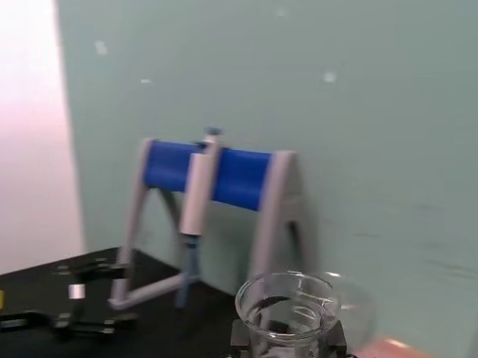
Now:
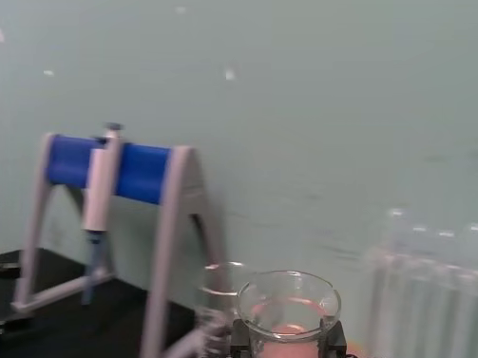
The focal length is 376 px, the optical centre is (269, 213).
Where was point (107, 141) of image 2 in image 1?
[207, 145]
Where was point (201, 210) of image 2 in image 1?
[300, 217]
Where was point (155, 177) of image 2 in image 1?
[254, 182]
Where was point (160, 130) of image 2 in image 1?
[253, 135]
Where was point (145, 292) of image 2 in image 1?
[231, 297]
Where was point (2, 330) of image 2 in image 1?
[113, 330]
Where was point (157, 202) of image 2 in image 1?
[255, 208]
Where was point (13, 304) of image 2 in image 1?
[110, 301]
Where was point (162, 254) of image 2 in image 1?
[261, 262]
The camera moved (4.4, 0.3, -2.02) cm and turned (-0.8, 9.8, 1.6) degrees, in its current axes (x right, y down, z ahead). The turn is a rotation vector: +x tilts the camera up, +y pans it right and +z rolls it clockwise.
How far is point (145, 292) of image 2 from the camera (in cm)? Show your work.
Same point in image 1: (231, 297)
Lens distortion: small
Without the rotation = (231, 297) rotated by (0.8, -9.8, -1.6) degrees = (167, 296)
Shift in x = 167 - 145 = 22 px
Pixels from centre = 167 - 269 = -102 px
Depth = (focal length * move right - pixels from centre * move ahead) / shift = (376 * 4.4 - (-102) * (-2.02)) / 22 = (1654.4 - 206.04) / 22 = 1448.36 / 22 = 65.8 cm
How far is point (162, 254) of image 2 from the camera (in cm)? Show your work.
Same point in image 1: (261, 262)
Lens distortion: small
Without the rotation = (261, 262) rotated by (0.8, -9.8, -1.6) degrees = (197, 259)
Shift in x = 197 - 162 = 35 px
Pixels from centre = 197 - 269 = -72 px
Depth = (focal length * move right - pixels from centre * move ahead) / shift = (376 * 4.4 - (-72) * (-2.02)) / 35 = (1654.4 - 145.44) / 35 = 1508.96 / 35 = 43.1 cm
